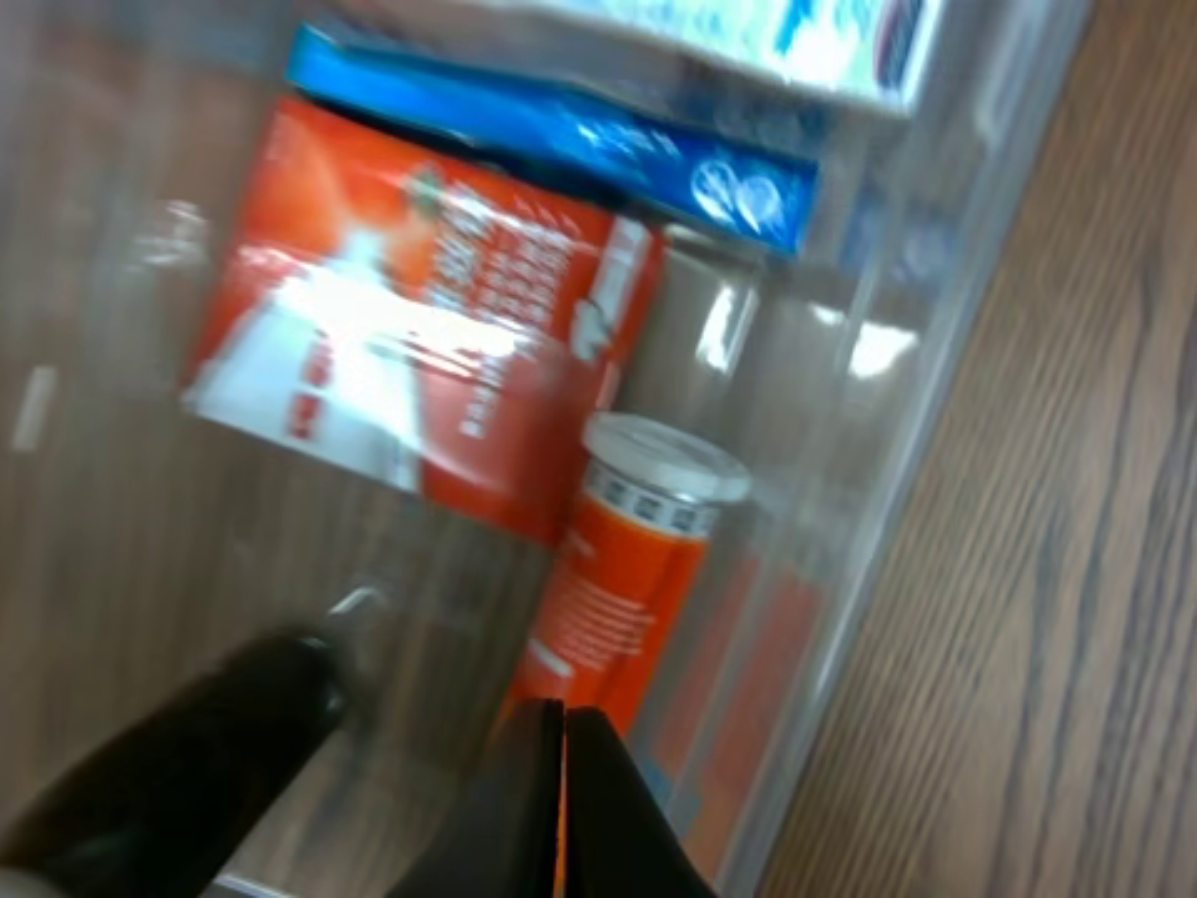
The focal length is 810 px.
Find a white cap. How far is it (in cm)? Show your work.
Position in the image: (662, 457)
Edge pixels: (587, 429), (748, 490)
Size in pixels = √((748 - 587)² + (490 - 429)²) = 172 px
Physical size ≈ 3.4 cm
Depth = focal length · physical size / size in pixels = 810 · 3.4 / 172 = 16.0 cm
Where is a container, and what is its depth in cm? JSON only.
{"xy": [91, 535], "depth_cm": 21.3}
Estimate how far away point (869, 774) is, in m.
0.212
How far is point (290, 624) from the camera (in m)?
0.214
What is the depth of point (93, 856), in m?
0.125
